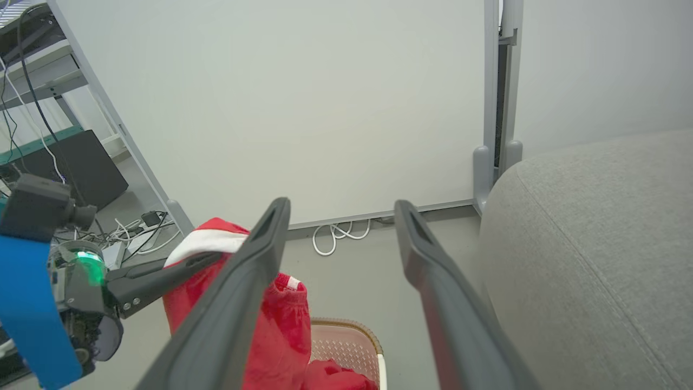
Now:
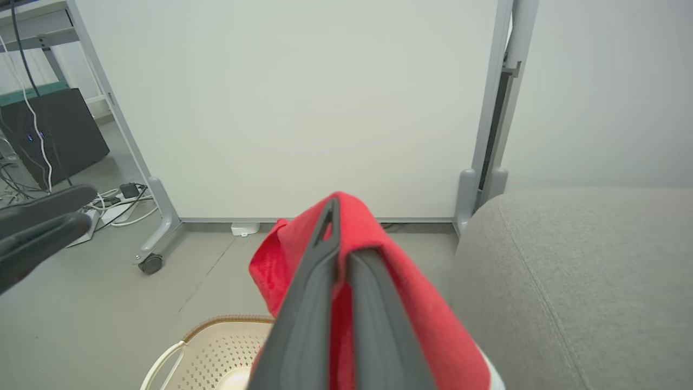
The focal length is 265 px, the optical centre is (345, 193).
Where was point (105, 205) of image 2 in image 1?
[129, 235]
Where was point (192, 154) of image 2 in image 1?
[205, 172]
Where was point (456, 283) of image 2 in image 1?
[485, 261]
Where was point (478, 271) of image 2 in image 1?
[506, 241]
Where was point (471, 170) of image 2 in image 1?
[483, 147]
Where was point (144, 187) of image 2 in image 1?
[164, 214]
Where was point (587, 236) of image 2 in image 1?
[616, 186]
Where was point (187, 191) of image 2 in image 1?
[204, 210]
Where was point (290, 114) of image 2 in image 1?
[294, 118]
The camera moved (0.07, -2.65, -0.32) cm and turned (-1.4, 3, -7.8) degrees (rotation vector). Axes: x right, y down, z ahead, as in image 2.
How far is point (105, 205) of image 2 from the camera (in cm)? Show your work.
Match in image 1: (129, 235)
Lens distortion: too large to triangulate
Estimated depth ≈ 114.8 cm
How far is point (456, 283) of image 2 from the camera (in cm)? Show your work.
Match in image 1: (485, 261)
Lens distortion: small
Corrected for the turn = (485, 261) rotated by (1.4, -3, 7.8) degrees = (457, 269)
Shift in y = 269 - 283 = -14 px
Pixels from centre = 269 - 193 = 76 px
Depth = (focal length · move down - pixels from centre · move ahead) / shift = (265 · (-2.65) - 76 · (-0.32)) / (-14) = (-702.25 - (-24.32)) / (-14) = -677.93 / (-14) = 48.4 cm
